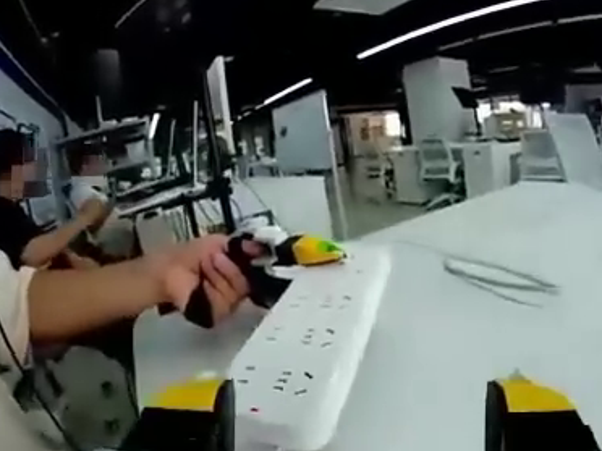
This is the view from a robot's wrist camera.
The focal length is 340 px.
camera distance the point at (105,131) minus the point at (504,340):
406.5 centimeters
line length the point at (264,409) to the point at (105,131):
528.5 centimeters
estimated depth of the point at (104,128):
427.6 centimeters
